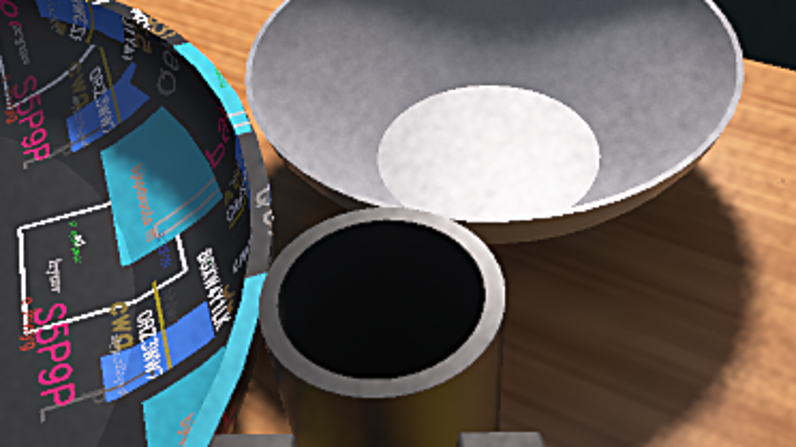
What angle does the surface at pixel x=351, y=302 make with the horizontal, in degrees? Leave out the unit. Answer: 89
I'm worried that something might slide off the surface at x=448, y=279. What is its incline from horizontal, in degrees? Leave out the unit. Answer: 89
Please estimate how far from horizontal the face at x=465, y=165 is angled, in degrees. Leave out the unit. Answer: 0
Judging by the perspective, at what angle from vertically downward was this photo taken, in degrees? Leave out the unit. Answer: 45
